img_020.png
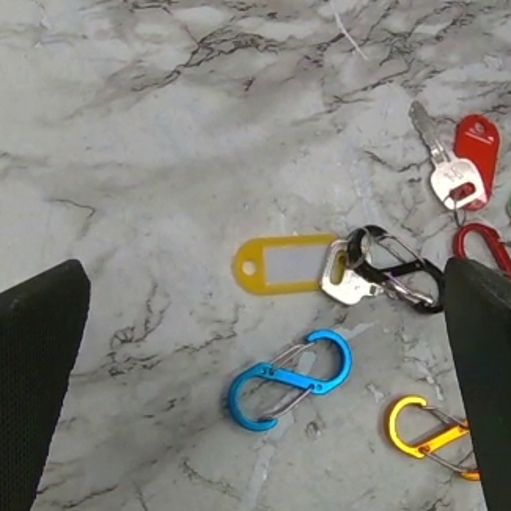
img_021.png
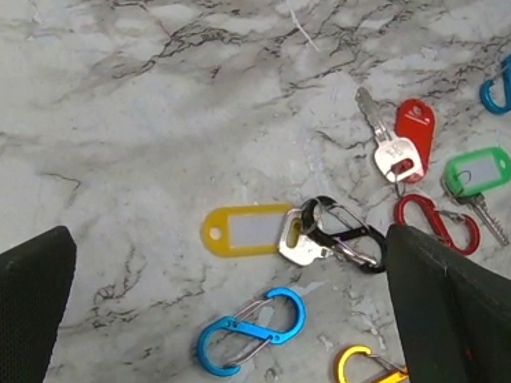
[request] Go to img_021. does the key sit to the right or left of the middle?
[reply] Right.
